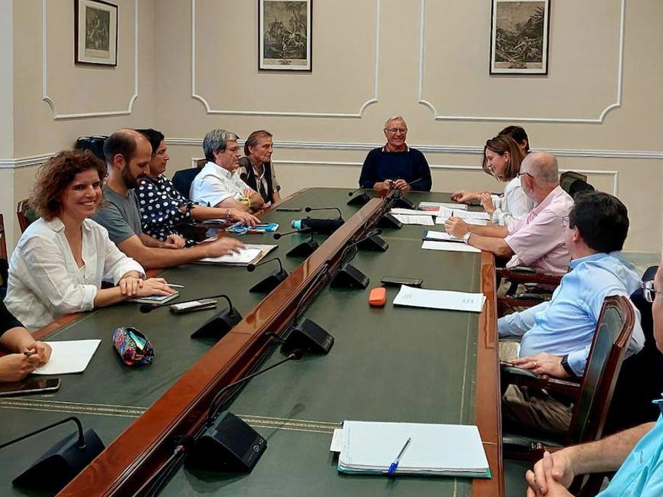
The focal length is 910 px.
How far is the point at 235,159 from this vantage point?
618cm

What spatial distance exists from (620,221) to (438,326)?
2.43 feet

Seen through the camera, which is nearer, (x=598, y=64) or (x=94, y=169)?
(x=94, y=169)

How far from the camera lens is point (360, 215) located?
17.2ft

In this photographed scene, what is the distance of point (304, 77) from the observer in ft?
27.9

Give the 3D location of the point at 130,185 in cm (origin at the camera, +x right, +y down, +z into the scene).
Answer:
(-96, -30, 432)

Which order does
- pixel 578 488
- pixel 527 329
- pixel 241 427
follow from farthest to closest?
pixel 527 329 → pixel 578 488 → pixel 241 427

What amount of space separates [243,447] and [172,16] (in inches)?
292

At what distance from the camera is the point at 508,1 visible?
26.7 ft

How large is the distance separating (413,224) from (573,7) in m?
3.75

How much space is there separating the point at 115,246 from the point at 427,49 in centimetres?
521

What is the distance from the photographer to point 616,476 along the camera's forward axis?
1.78 m

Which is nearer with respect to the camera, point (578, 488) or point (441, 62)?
point (578, 488)

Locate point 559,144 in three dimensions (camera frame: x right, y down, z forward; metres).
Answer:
(2.02, -0.93, 8.25)

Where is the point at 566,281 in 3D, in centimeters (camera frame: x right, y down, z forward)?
(81, 12, 320)

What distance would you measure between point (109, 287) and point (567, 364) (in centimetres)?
174

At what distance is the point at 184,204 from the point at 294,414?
348 centimetres

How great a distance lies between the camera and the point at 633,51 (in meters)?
8.09

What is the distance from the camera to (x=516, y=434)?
114 inches

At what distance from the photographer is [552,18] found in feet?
26.7

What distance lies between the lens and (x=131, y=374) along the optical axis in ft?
7.73

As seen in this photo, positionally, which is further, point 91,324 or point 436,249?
point 436,249

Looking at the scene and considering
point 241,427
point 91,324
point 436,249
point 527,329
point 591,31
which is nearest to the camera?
point 241,427
